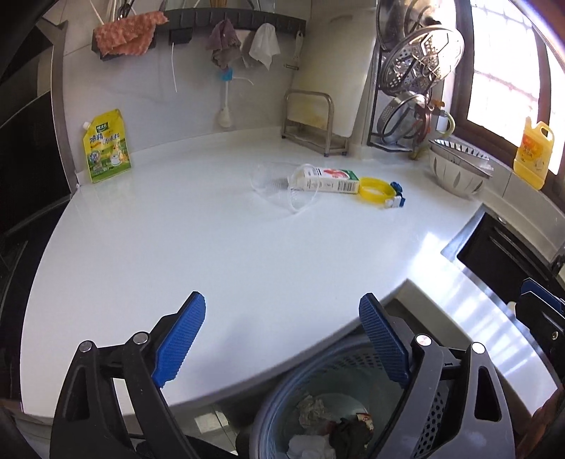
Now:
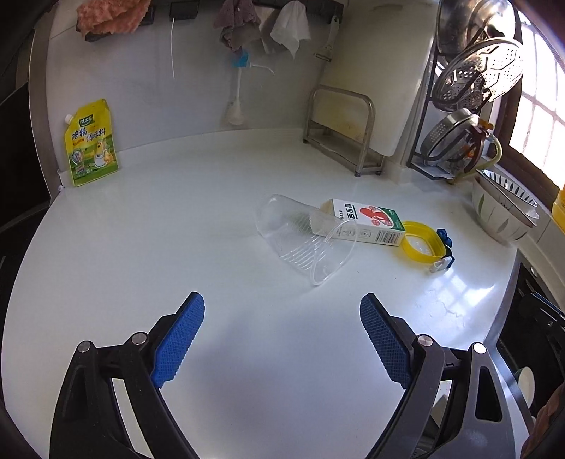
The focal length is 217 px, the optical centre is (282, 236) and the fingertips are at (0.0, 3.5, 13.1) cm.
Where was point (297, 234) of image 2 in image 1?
[280, 188]
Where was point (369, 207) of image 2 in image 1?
[331, 169]
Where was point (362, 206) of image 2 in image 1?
[325, 169]
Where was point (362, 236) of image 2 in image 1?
[326, 187]
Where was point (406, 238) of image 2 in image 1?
[362, 188]
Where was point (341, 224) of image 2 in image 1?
[310, 179]
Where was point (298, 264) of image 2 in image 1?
[281, 202]
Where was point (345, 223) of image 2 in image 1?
[312, 178]
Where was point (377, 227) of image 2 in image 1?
[336, 179]
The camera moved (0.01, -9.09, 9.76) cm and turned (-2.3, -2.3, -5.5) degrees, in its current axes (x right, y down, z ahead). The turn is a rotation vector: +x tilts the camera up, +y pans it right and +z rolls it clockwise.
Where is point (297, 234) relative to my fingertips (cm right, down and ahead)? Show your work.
Same point in image 1: (280, 188)
Lens distortion: small
Corrected for the turn = (280, 188) rotated by (2.3, 2.3, 5.5) degrees = (294, 179)
Shift in y = 179 - 234 = -55 px
Pixels from centre = 179 - 236 = -57 px
Depth = (focal length * move down - pixels from centre * move ahead) / shift = (217 * (-9.09) - (-57) * 9.76) / (-55) = (-1972.53 - (-556.32)) / (-55) = -1416.21 / (-55) = 25.7 cm
Right of the camera = (x - centre x) * depth / focal length = (297 - 282) * 25.7 / 217 = 1.8 cm
Down from the camera = (y - centre y) * depth / focal length = (234 - 236) * 25.7 / 217 = -0.2 cm
Offset = (right, down, depth) - fingertips = (1.8, -0.2, 25.7) - (0.0, 3.5, 13.1) = (1.8, -3.7, 12.6) cm
Between the fingers? no
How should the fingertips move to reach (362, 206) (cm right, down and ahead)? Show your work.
Same point in image 1: (325, 169)
Lens distortion: too large to triangulate
Estimated depth ≈ 27.8 cm
Right of the camera ≈ 10.8 cm
Down from the camera ≈ -4.0 cm
Offset = (right, down, depth) - fingertips = (10.8, -4.0, 27.8) - (0.0, 3.5, 13.1) = (10.8, -7.5, 14.7) cm
Between the fingers? no
